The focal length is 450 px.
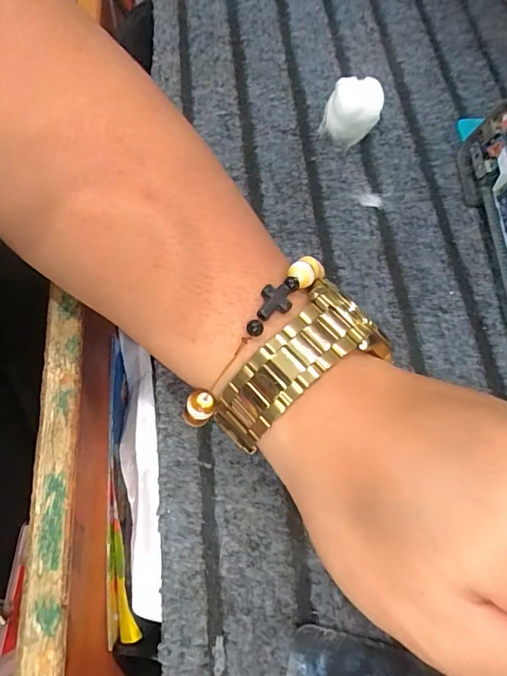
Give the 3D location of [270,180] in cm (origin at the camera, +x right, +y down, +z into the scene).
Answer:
(1.0, -9.2, 26.1)

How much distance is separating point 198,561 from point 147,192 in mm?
144

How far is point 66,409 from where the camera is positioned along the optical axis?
0.666 feet

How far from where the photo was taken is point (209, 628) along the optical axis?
0.562 feet

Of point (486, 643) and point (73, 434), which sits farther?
point (73, 434)

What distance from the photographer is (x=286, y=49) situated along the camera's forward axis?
11.96 inches

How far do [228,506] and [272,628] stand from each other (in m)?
0.047

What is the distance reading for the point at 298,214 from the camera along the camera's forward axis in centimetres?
25.2

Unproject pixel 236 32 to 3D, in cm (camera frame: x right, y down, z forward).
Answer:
(-1.2, -20.8, 30.5)

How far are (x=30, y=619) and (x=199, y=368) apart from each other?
0.382 ft

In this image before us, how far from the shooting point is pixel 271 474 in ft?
0.637

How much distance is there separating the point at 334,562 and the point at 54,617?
0.113 meters

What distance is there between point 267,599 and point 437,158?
259mm

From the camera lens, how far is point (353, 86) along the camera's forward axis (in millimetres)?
261

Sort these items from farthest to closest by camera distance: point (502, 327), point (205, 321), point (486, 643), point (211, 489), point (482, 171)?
point (482, 171) > point (502, 327) > point (211, 489) > point (205, 321) > point (486, 643)

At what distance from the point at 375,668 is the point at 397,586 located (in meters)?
0.075

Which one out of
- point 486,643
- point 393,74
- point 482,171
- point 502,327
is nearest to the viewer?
point 486,643

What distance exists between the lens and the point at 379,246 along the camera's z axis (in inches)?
9.73

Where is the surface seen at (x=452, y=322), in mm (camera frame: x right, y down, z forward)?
(102, -8, 230)

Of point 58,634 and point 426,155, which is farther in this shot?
point 426,155

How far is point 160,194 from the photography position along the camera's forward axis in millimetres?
165

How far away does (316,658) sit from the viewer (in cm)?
16.7

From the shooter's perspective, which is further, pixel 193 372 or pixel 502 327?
pixel 502 327
